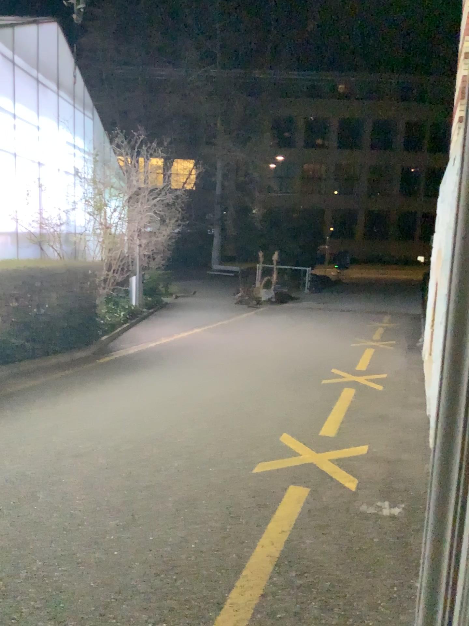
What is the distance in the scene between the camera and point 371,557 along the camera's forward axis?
2930mm

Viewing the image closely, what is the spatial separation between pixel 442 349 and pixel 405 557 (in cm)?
254

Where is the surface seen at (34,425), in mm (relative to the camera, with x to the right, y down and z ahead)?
(-1905, 1140, 4949)

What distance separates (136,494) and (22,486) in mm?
837

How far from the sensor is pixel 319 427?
4988 mm

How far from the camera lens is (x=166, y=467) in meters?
4.12

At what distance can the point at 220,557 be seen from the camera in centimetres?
293

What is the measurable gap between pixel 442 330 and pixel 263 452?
374cm

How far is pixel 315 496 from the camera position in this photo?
366 cm

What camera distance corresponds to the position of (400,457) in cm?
435

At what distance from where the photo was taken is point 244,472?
4.07m

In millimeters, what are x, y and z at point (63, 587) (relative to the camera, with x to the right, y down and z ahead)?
(-868, 1432, 2643)

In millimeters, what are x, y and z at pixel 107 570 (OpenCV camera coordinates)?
(-679, 1419, 2789)

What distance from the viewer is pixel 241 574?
2.78 m

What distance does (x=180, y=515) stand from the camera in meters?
3.37
